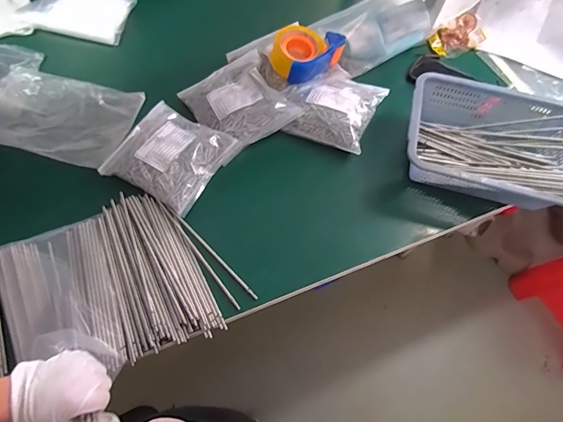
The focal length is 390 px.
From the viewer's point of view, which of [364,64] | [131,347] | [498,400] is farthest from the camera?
[498,400]

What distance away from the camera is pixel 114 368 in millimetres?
547

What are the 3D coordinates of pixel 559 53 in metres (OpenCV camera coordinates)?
(0.621, -0.352, 0.861)

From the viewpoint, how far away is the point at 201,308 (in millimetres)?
608

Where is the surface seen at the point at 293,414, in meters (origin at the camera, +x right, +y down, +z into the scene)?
(0.038, 0.635, 1.201)

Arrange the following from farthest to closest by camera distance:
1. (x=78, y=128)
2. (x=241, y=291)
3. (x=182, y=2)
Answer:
1. (x=182, y=2)
2. (x=78, y=128)
3. (x=241, y=291)

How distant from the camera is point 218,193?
2.340 feet

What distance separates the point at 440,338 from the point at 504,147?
77.5 cm

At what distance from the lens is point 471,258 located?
1.372 meters

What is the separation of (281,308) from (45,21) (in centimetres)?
105.8

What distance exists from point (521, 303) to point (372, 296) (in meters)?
0.497

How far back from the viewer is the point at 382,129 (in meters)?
0.793

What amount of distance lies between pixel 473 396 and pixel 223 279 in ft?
3.386

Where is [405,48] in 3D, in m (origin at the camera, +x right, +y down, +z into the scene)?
(0.274, -0.360, 0.851)

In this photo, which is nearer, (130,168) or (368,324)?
(130,168)

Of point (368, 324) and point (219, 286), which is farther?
point (368, 324)

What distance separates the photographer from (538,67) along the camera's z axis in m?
0.883

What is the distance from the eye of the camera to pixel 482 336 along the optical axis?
4.160ft

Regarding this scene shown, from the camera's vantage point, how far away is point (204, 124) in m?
0.759

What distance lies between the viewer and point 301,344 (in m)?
1.323

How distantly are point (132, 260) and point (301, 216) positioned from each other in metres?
0.305

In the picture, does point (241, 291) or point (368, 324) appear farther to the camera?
point (368, 324)

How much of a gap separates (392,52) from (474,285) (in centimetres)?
88.0
